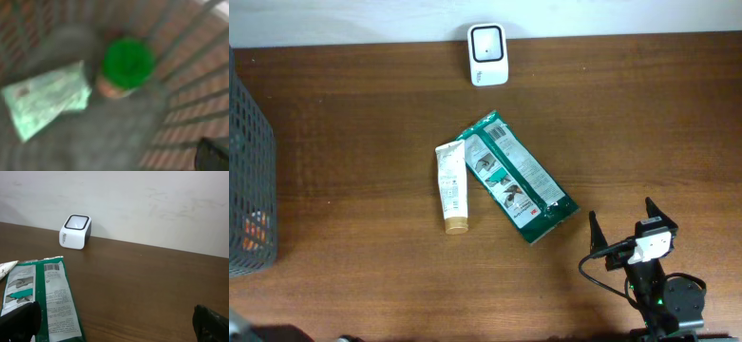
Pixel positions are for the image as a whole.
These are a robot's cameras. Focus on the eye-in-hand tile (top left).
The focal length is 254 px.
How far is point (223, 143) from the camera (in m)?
0.223
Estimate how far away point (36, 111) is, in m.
0.359
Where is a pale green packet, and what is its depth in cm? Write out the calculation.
Location: (47, 98)
Opposite edges: (10, 116), (88, 85)
Span in pixels = √((88 - 10)² + (116 - 85)²) = 84 px
Real span ≈ 12.2 cm
Depth = focal length × real span / span in pixels = 254 × 12.2 / 84 = 36.9 cm
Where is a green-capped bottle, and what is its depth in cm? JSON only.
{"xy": [127, 63], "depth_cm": 35.7}
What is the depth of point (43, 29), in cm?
38.7
